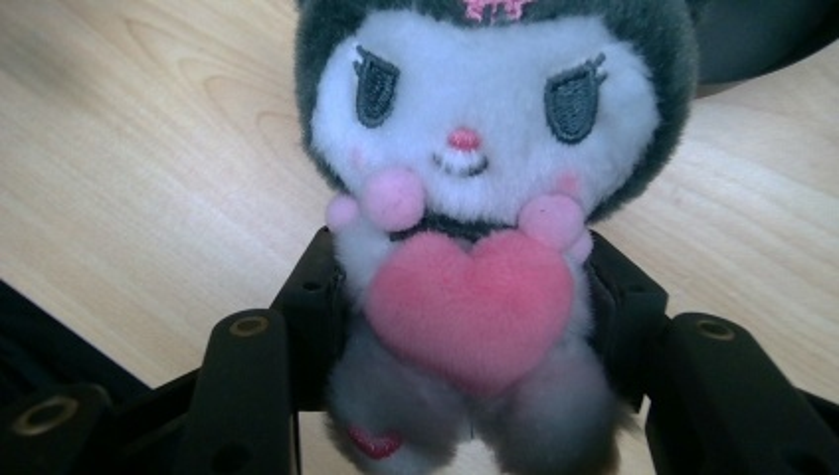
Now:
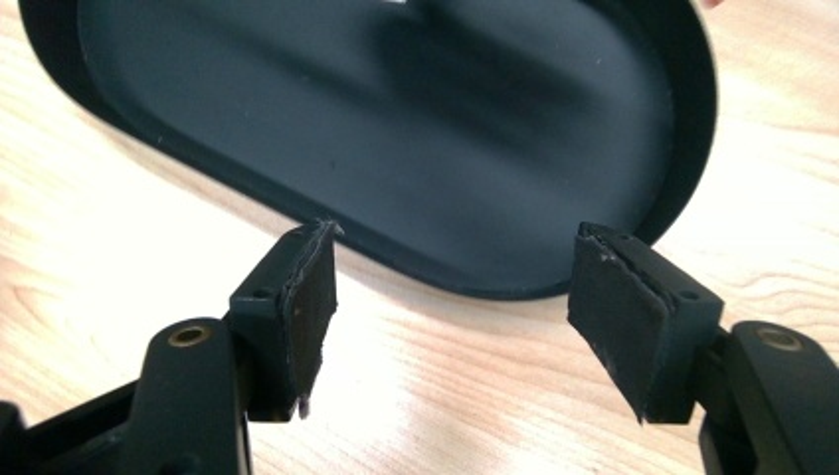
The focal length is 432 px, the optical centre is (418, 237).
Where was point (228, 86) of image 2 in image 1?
out of view
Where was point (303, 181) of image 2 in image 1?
out of view
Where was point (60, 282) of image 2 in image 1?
[176, 21]
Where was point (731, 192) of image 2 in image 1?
out of view
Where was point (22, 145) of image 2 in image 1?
out of view
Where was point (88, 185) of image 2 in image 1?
out of view
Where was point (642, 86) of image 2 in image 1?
out of view
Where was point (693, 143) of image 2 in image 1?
out of view
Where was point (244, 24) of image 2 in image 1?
out of view
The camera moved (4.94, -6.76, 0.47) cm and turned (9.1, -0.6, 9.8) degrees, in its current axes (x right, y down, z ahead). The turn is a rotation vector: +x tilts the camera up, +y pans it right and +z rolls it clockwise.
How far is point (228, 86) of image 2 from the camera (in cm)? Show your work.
Same point in image 1: out of view, so can't triangulate
Depth by eye ≈ 20.0 cm
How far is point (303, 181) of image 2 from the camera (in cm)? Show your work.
Same point in image 1: out of view, so can't triangulate
Depth by eye ≈ 19.4 cm
